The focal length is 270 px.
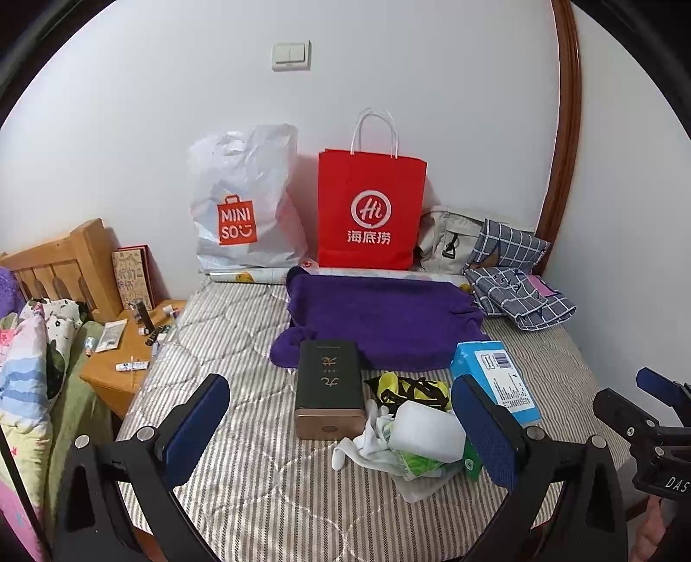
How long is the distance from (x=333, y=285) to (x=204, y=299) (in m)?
0.277

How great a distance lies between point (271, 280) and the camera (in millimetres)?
558

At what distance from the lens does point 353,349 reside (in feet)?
1.146

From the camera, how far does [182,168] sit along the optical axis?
0.550 metres

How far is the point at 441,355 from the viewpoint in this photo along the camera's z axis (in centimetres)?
39.0

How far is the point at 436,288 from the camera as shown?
55.1 centimetres

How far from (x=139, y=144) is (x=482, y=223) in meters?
0.946

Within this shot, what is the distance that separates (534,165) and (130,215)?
49.14 inches

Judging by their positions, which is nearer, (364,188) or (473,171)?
(364,188)

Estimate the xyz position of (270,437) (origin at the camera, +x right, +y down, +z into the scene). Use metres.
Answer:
(-0.090, 0.173, 0.297)

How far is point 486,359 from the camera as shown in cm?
34.4

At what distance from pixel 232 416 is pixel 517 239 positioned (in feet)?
2.291

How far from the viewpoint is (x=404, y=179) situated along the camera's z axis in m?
0.503

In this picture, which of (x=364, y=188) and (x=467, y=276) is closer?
(x=364, y=188)

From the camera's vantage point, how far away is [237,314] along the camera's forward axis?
1.584 ft

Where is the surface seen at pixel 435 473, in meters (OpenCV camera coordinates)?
(0.114, 0.209, 0.257)

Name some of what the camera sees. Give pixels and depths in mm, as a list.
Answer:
- dark box (328, 385): 298 mm
- bed (242, 476): 248 mm
